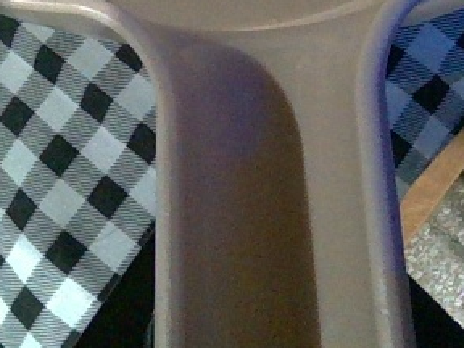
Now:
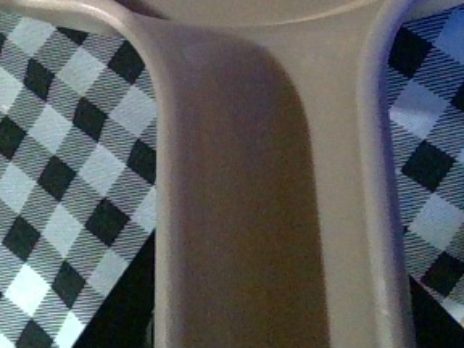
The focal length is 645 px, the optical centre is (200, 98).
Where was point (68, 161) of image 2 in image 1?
[71, 140]
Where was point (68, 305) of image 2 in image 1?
[65, 271]
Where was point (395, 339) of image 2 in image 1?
on the gripper
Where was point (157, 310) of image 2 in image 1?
on the gripper
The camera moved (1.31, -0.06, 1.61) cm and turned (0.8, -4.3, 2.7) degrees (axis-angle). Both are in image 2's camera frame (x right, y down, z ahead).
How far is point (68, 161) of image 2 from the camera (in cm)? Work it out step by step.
Same point in image 1: (71, 140)
Lens distortion: small
Without the rotation = (71, 140) rotated by (-0.8, 4.3, -2.7) degrees = (123, 153)
Parallax in x = 123 − 68 = 55 px
Pixels from centre = 123 − 200 = -77 px
Depth = (focal length × move right − pixels from centre × move ahead) ÷ parallax = (645 × 1.31 − (-77) × 1.61) ÷ 55 = (844.95 − (-123.97)) ÷ 55 = 968.92 ÷ 55 = 17.6 cm
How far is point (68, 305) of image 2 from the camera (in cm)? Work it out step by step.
Same point in image 1: (65, 271)
Lens distortion: small
Without the rotation = (65, 271) rotated by (-0.8, 4.3, -2.7) degrees = (123, 283)
Parallax in x = 123 − 68 = 55 px
Pixels from centre = 123 − 200 = -77 px
Depth = (focal length × move right − pixels from centre × move ahead) ÷ parallax = (645 × 1.31 − (-77) × 1.61) ÷ 55 = (844.95 − (-123.97)) ÷ 55 = 968.92 ÷ 55 = 17.6 cm
